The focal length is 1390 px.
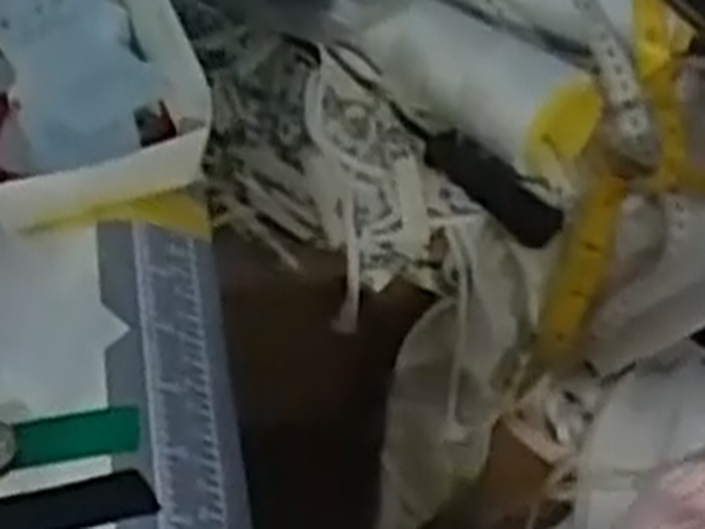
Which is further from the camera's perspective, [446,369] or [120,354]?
[446,369]

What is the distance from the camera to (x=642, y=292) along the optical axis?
0.780 m

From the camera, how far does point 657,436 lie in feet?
2.498

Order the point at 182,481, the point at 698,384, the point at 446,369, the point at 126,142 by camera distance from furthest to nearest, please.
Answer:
the point at 698,384 → the point at 446,369 → the point at 126,142 → the point at 182,481

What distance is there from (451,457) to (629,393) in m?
0.113

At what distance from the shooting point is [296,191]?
743mm

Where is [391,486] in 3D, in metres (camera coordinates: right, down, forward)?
(0.021, 0.121, 0.764)

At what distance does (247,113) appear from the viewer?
0.773 meters

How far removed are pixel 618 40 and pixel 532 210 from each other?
120 mm

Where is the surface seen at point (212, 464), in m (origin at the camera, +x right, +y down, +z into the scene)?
(-0.047, 0.067, 0.467)

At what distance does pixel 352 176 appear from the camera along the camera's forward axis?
74.8 cm

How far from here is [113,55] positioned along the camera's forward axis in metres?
0.545

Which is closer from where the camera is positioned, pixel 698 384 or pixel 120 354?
pixel 120 354

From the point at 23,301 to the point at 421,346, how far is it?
0.932ft

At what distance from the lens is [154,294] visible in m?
0.496

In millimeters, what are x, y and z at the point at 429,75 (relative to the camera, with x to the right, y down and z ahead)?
(42, -104, 766)

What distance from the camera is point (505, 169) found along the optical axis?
2.438 ft

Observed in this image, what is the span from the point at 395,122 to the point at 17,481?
1.225 ft

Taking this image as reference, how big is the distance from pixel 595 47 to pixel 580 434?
21.7 centimetres

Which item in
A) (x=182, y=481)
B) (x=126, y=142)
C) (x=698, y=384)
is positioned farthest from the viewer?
(x=698, y=384)

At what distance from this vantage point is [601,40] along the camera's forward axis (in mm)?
781

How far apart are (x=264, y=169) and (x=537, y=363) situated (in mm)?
182

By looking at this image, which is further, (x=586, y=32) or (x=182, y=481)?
(x=586, y=32)
